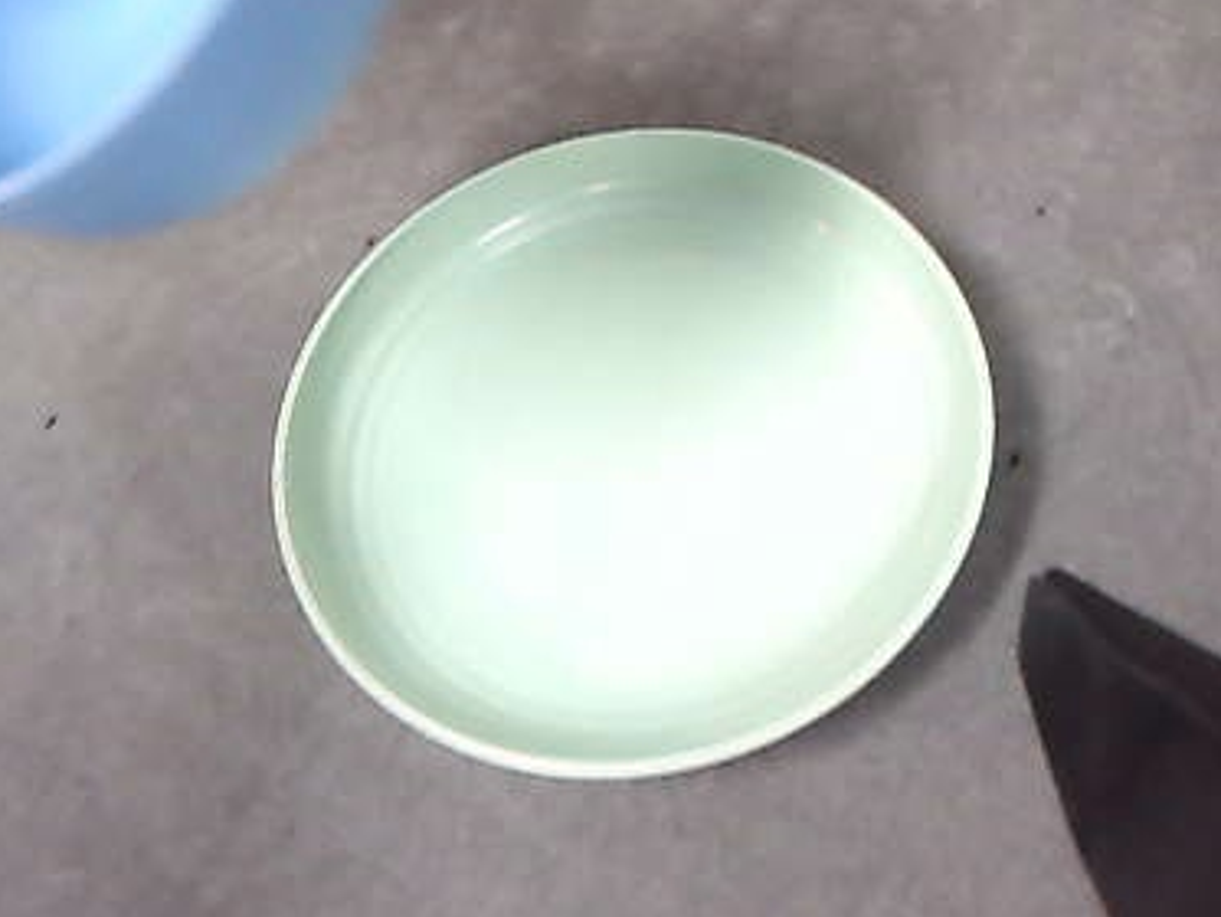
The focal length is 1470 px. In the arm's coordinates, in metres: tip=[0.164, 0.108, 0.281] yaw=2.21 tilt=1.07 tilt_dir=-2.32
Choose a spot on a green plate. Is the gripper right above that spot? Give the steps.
Green plate: pixel (636, 427)
Spot straight below the gripper: below the image
Offset right in the image ≈ -0.032 m
Offset up in the image ≈ 0.175 m
Image right, in the arm's axes = (cos(yaw), sin(yaw)) = (cos(2.21), sin(2.21)) = (-0.597, 0.803)
Image up, in the arm's axes = (-sin(yaw), cos(yaw)) = (-0.803, -0.597)
Move = offset right · image right + offset up · image up = -0.032 · (-0.597, 0.803) + 0.175 · (-0.803, -0.597) = (-0.121, -0.130) m
Target = tip + move = (0.164, 0.108) + (-0.121, -0.130) = (0.043, -0.022) m
Distance to move = √((-0.121)² + (-0.130)²) = 0.178 m
Lined up (within 0.02 m)? 0.178 ≥ 0.02, so no
